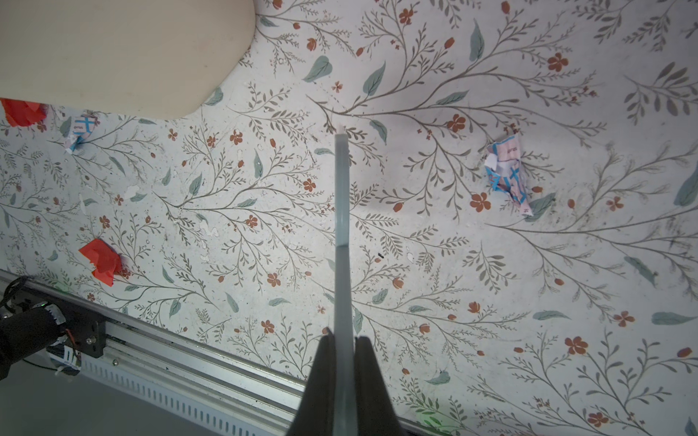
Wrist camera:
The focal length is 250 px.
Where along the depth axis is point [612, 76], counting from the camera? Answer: 20.6 cm
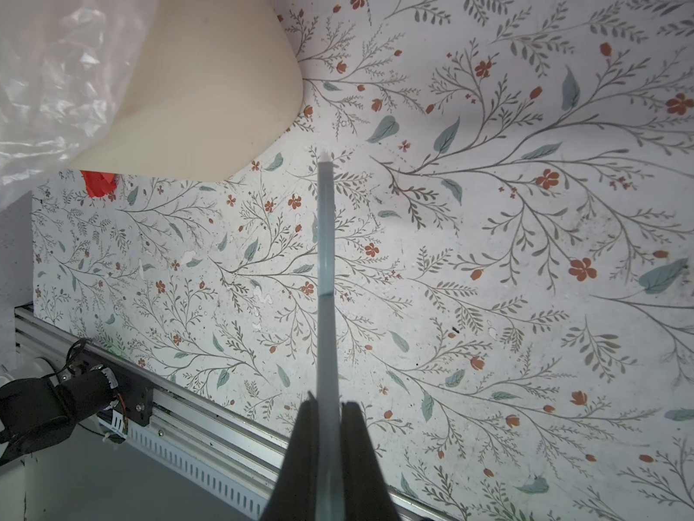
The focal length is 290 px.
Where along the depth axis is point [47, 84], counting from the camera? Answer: 13.1 cm
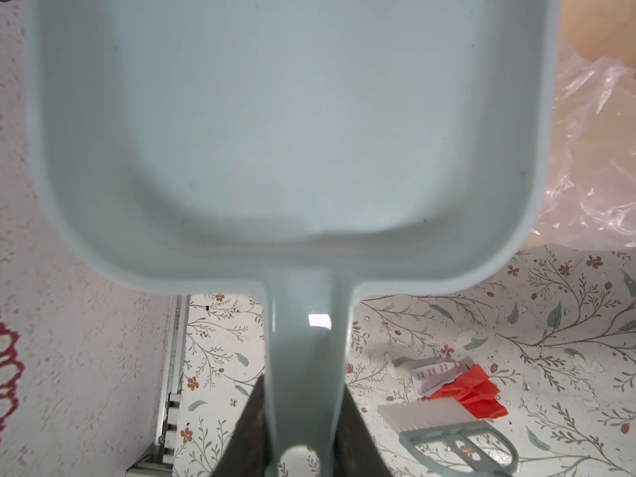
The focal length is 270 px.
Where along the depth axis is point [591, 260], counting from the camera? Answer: 36.7 cm
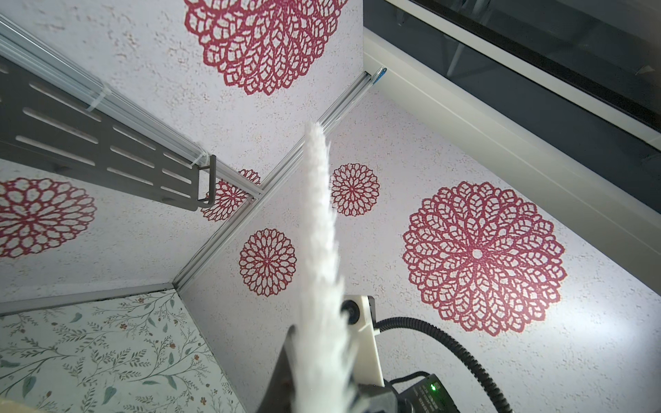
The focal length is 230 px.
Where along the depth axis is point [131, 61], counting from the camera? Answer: 34.2 cm
